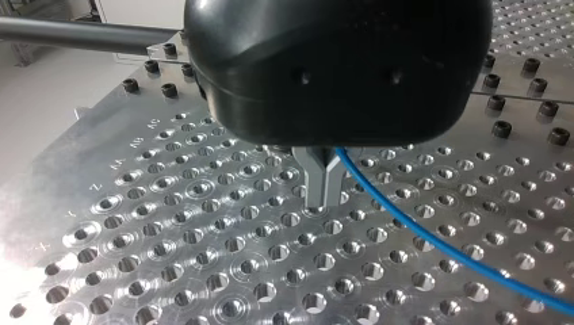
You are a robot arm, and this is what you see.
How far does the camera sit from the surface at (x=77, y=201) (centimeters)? It's about 20.7 cm away.
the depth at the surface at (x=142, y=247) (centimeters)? Around 18.1 cm.
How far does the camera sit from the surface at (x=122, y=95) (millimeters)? The camera is 285 mm from the surface at (x=122, y=95).
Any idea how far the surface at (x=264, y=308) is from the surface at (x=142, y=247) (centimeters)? They're about 6.3 cm apart.
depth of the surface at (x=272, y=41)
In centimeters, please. It's 7.4 cm away.
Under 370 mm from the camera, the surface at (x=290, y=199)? Yes.
